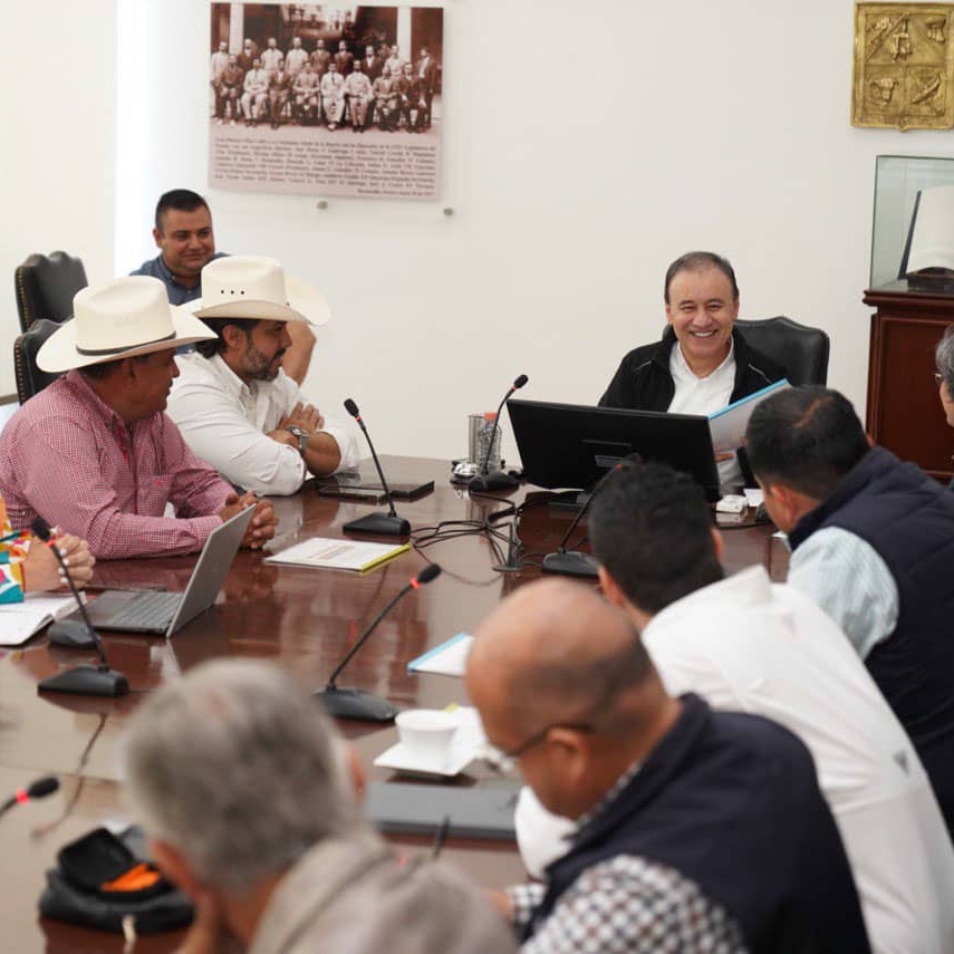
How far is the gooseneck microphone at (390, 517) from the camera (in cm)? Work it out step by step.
Edges: (352, 399), (351, 534)
True size across the line of sight: about 30.5 cm
Size in pixels = sqrt((352 - 351)^2 + (534 - 399)^2) = 135 px
Focal length: about 1620 px
Distance from the camera = focal length * true size / size in pixels = 1620 * 30.5 / 135 = 366.0 cm
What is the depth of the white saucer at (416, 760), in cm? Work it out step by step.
Edges: (378, 755), (467, 769)
True size across the line of sight: about 12.0 cm
Size in pixels = sqrt((467 - 378)^2 + (769 - 755)^2) = 90 px
Distance from the camera = focal length * true size / size in pixels = 1620 * 12.0 / 90 = 216.0 cm
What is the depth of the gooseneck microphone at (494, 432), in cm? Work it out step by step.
Edges: (519, 375), (484, 494)
True size across the line of sight: about 32.5 cm
Size in pixels = sqrt((519 - 484)^2 + (494 - 375)^2) = 124 px
Distance from the camera = focal length * true size / size in pixels = 1620 * 32.5 / 124 = 424.6 cm
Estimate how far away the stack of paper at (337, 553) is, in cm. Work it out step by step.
Edges: (264, 560), (410, 545)
True size across the line of sight: about 30.9 cm
Size in pixels = sqrt((410 - 264)^2 + (560 - 545)^2) = 147 px
Distance from the camera = focal length * true size / size in pixels = 1620 * 30.9 / 147 = 340.5 cm
